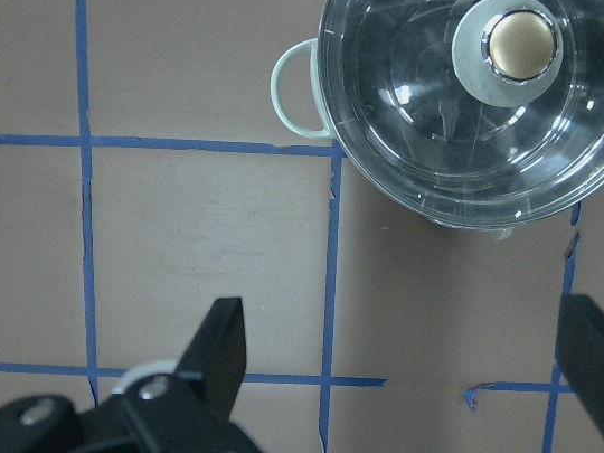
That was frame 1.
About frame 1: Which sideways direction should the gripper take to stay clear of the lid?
left
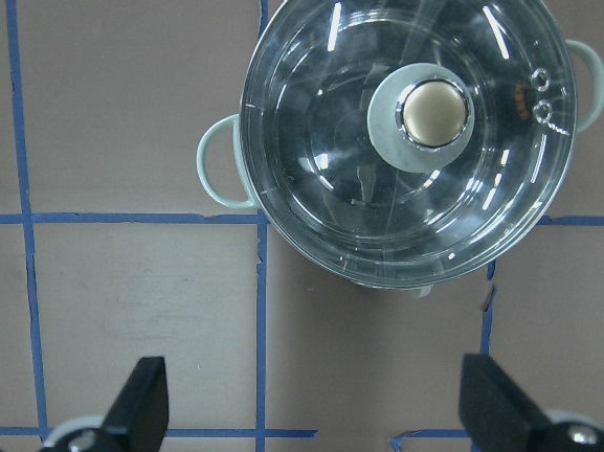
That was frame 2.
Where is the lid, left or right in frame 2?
right
